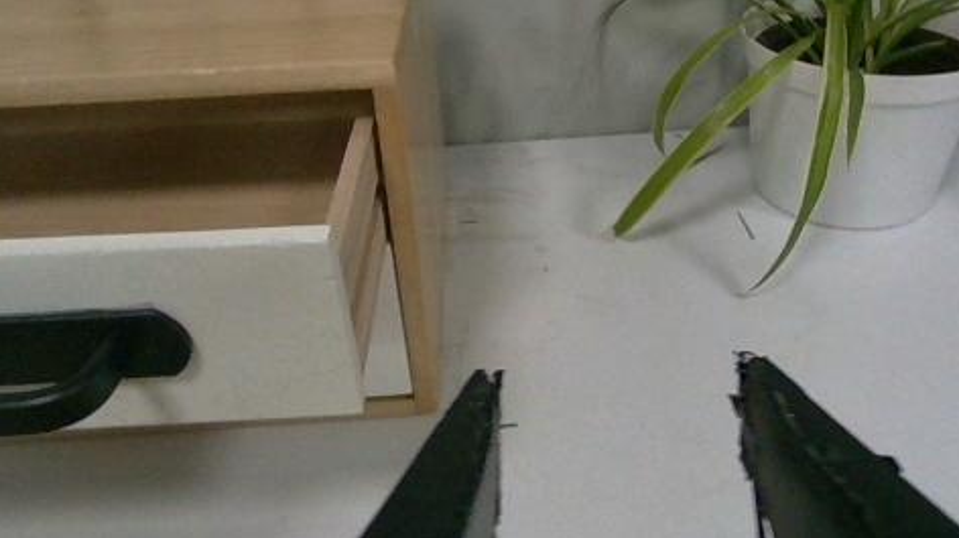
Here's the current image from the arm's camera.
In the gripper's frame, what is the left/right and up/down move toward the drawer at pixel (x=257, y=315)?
92 millimetres left / 92 millimetres down

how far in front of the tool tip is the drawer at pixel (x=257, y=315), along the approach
about 129 millimetres

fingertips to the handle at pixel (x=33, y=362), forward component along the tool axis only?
about 123 millimetres

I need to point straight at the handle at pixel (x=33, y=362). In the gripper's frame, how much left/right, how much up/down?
166 millimetres left / 106 millimetres down

